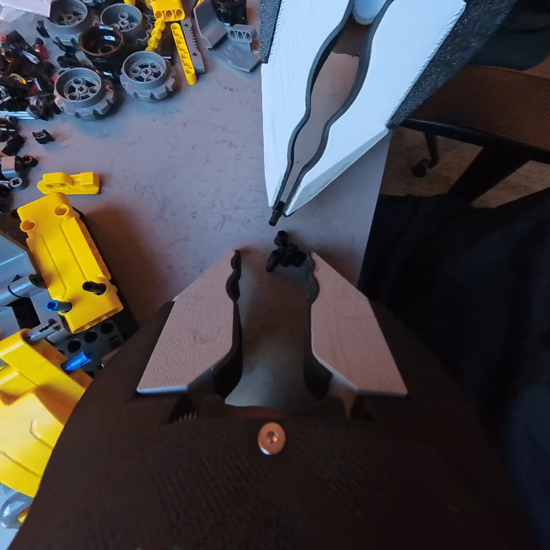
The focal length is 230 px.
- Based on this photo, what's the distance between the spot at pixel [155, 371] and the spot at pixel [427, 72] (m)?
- 0.145 meters
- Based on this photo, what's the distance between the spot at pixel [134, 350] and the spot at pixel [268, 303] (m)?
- 0.086 meters
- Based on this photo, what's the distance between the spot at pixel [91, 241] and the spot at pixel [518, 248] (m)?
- 0.244 meters
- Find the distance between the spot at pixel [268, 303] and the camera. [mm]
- 149 millimeters
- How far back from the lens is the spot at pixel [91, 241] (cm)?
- 12.2 centimeters
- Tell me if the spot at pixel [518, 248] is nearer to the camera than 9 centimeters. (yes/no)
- no
